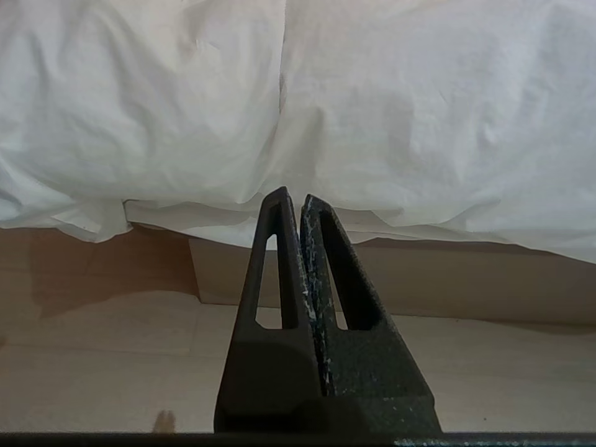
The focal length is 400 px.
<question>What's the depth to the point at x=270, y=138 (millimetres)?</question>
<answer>498 millimetres</answer>
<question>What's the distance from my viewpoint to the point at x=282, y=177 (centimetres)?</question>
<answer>51.7 centimetres</answer>
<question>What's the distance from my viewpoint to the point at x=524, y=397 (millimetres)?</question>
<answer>809 millimetres</answer>
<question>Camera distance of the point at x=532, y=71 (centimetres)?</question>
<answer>46.1 centimetres</answer>
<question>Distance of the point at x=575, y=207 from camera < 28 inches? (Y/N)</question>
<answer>Y</answer>
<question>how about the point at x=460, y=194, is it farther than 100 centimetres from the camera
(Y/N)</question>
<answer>N</answer>
